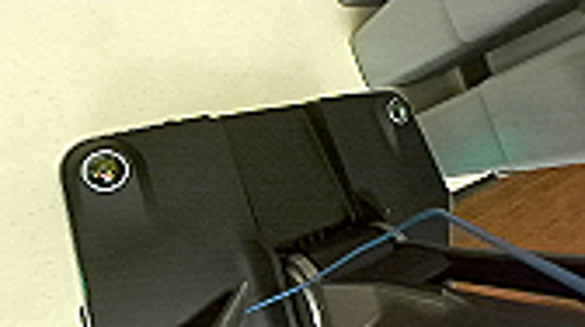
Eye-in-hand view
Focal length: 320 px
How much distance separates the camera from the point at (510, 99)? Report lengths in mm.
697 millimeters from the camera.
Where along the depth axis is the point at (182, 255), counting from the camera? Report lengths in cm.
Depth: 42.9 centimeters.
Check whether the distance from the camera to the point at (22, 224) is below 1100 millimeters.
Yes
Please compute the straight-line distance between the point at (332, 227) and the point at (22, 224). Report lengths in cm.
Looks like 57.3 centimeters.
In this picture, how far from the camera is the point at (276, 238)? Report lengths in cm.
Maybe 50.1 centimeters.
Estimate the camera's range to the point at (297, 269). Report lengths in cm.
It's 40.5 centimeters away.
